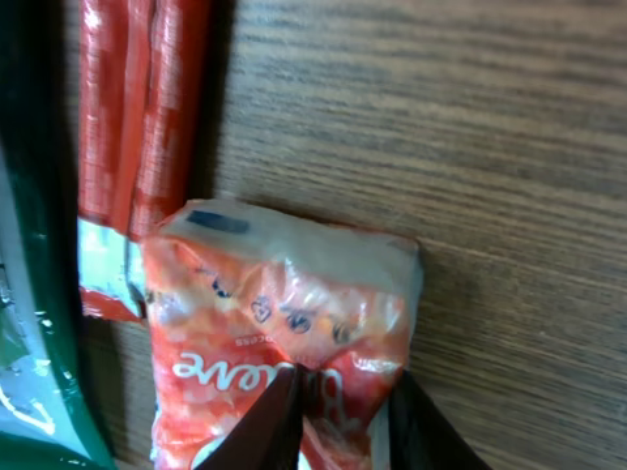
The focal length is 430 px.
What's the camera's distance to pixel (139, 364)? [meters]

Pixel (139, 364) sits about 0.140 m away.

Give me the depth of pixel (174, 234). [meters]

Roughly 0.095 m.

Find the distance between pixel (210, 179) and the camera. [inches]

That's 4.1 in.

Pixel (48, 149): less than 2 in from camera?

nope

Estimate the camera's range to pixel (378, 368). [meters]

0.083 m or so.

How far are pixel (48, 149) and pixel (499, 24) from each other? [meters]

approx 0.115 m

